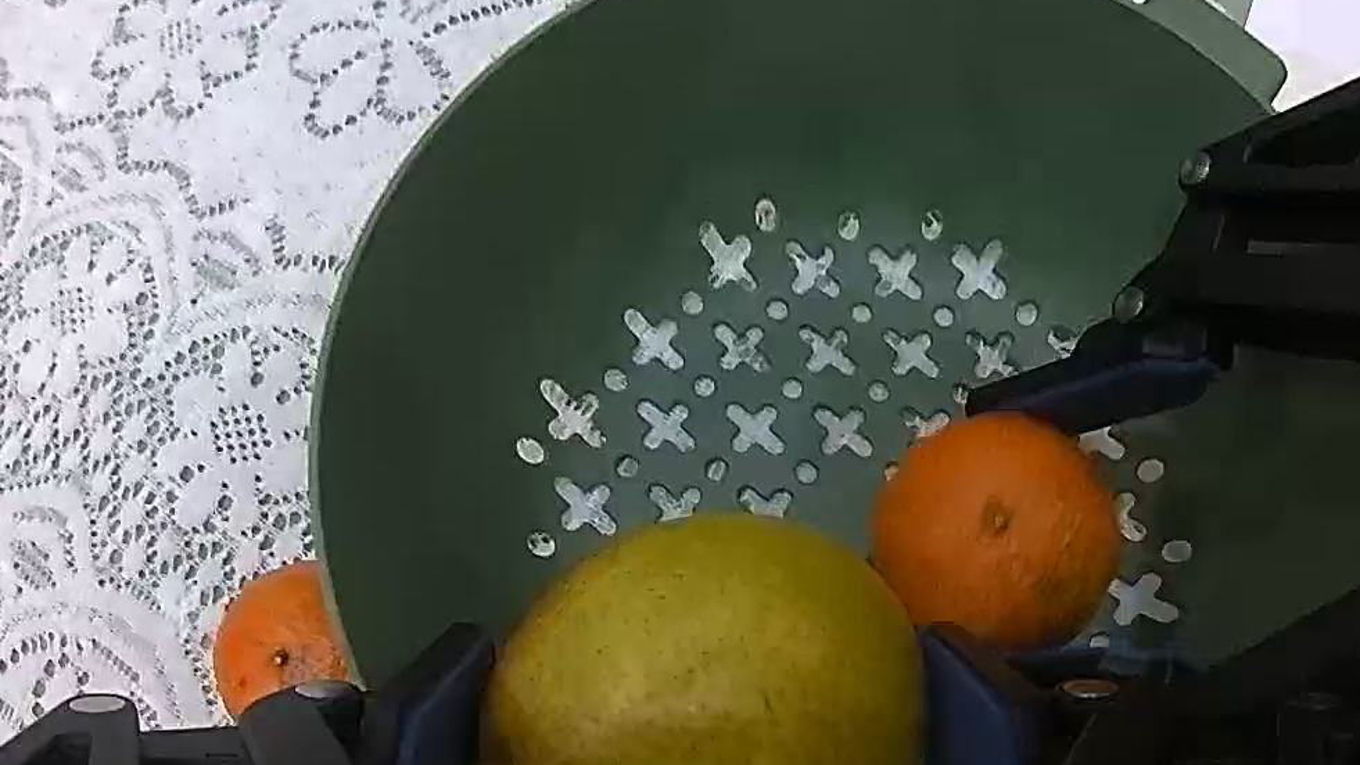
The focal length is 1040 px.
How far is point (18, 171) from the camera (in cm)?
26.7
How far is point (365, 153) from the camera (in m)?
0.266
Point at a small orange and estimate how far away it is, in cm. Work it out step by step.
Position in the image: (998, 520)
Endpoints: (877, 493), (1116, 559)
Span in pixels = √((1116 - 877)² + (559 - 493)²) = 248 px
Actual span ≈ 4.5 cm
Depth = focal length · actual span / span in pixels = 1040 · 4.5 / 248 = 18.9 cm
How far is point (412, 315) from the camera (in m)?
0.179
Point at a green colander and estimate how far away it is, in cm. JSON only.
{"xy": [728, 232], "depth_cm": 24.8}
